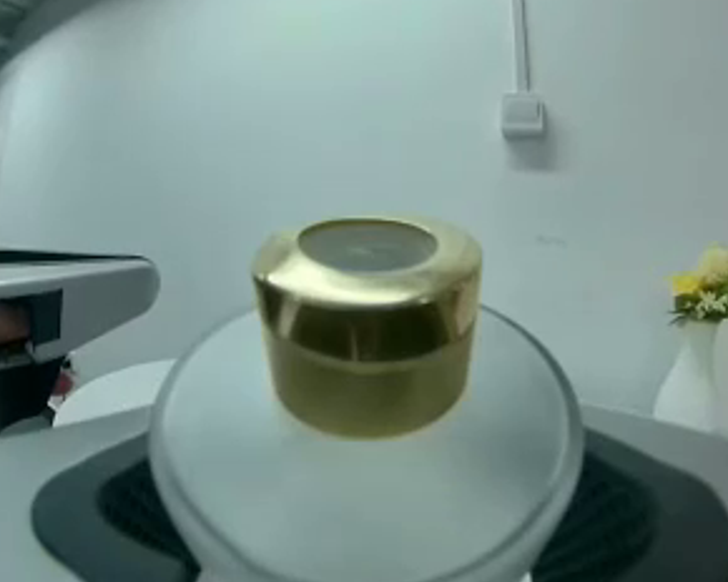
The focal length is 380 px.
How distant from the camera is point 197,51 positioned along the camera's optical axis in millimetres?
1048

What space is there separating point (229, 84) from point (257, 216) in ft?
1.442

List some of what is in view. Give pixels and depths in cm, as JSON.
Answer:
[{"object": "small bottle", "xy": [367, 422], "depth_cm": 7.5}]

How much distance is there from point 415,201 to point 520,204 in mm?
229

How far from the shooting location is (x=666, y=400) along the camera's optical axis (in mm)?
515

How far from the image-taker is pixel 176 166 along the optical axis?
112.1cm

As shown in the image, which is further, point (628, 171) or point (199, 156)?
point (199, 156)

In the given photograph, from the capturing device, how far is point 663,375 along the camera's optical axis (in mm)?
658

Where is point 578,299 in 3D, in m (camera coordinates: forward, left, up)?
(0.711, -0.428, -0.031)

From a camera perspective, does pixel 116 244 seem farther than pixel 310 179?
Yes

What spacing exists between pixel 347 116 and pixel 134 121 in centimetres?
92.9

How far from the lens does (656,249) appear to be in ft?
2.083

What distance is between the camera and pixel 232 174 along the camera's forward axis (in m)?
1.024

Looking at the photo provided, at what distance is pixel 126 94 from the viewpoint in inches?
48.12

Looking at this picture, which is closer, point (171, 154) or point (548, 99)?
point (548, 99)

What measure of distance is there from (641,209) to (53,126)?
243.1cm

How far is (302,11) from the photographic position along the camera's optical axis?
2.865 ft

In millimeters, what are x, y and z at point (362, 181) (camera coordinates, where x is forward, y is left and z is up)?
(864, 3, 255)
